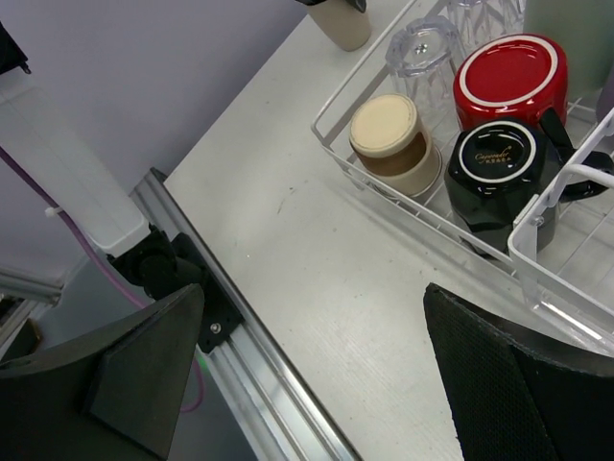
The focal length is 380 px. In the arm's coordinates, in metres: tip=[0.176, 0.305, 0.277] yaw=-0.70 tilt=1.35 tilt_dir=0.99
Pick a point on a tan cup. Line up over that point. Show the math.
Tan cup: at (390, 141)
Going straight down, the gripper lands at: (446, 360)
Gap right in the image ≈ 0.003 m
Gap up in the image ≈ 0.164 m
Image right, in the arm's axes = (cos(yaw), sin(yaw)) = (cos(-0.70), sin(-0.70)) = (0.765, -0.644)
Image up, in the arm's axes = (-sin(yaw), cos(yaw)) = (0.644, 0.765)
Move = gap right × image right + gap up × image up = 0.003 × (0.765, -0.644) + 0.164 × (0.644, 0.765) = (0.108, 0.124) m
Target = tip + move = (0.176, 0.305) + (0.108, 0.124) = (0.284, 0.429) m
Length of the move = √(0.108² + 0.124²) = 0.164 m
Lined up already (within 0.02 m)? 0.164 ≥ 0.02, so no
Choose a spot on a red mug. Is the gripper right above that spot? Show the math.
Red mug: at (512, 77)
Going straight down, the gripper lands at: (446, 360)
Gap right in the image ≈ 0.104 m
Gap up in the image ≈ 0.187 m
Image right, in the arm's axes = (cos(yaw), sin(yaw)) = (cos(-0.70), sin(-0.70)) = (0.765, -0.644)
Image up, in the arm's axes = (-sin(yaw), cos(yaw)) = (0.644, 0.765)
Move = gap right × image right + gap up × image up = 0.104 × (0.765, -0.644) + 0.187 × (0.644, 0.765) = (0.200, 0.076) m
Target = tip + move = (0.176, 0.305) + (0.200, 0.076) = (0.376, 0.381) m
Length of the move = √(0.200² + 0.076²) = 0.214 m
Lined up (within 0.02 m)? 0.214 ≥ 0.02, so no
